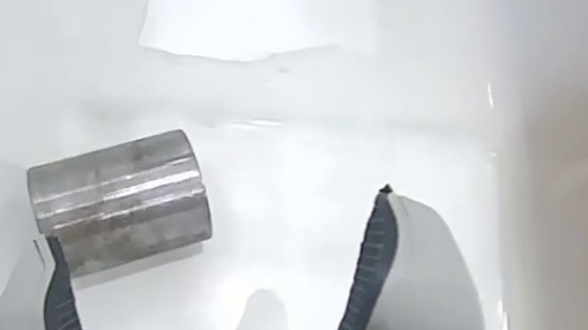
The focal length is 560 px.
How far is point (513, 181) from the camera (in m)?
0.194
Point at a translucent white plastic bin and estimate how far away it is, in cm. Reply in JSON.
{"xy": [583, 95], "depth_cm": 15.6}
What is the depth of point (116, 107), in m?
0.204
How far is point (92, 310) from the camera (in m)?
0.192
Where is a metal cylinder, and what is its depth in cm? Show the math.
Position in the image: (132, 201)
Edge pixels: (38, 226), (202, 182)
Apparent span = sqrt((202 - 38)**2 + (226 - 182)**2) = 170 px
True span ~ 5.1 cm
Distance from the camera = focal length * true span / apparent span = 560 * 5.1 / 170 = 16.8 cm
